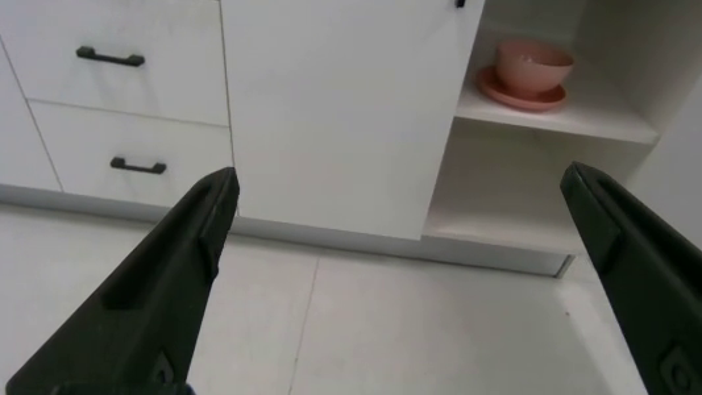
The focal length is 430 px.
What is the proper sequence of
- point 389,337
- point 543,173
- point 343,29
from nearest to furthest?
1. point 343,29
2. point 389,337
3. point 543,173

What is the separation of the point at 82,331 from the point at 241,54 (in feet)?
2.26

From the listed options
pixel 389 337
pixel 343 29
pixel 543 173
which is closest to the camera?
pixel 343 29

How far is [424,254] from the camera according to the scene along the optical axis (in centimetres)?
98.6

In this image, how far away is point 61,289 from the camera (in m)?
0.86

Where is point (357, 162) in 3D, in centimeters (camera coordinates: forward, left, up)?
(79.4, -1.5, 6.3)

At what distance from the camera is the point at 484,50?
1.00 metres

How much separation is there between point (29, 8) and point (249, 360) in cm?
67.1

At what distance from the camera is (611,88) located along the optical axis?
86.3cm

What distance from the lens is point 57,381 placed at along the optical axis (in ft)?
0.22

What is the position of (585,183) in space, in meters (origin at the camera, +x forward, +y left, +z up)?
(0.114, -0.064, 0.004)

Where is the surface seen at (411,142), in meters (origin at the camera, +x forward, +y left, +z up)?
(0.756, -0.108, 0.095)

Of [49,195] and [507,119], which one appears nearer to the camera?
[507,119]

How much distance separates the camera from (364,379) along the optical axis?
2.503ft

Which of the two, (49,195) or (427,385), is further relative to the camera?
(49,195)

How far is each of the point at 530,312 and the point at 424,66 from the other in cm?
57.5

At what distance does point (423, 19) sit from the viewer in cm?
63.3

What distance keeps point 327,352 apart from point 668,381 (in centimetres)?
76.9

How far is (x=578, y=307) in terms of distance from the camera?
36.54 inches

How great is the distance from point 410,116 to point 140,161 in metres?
0.52

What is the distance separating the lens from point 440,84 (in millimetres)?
688

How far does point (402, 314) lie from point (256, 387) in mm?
313
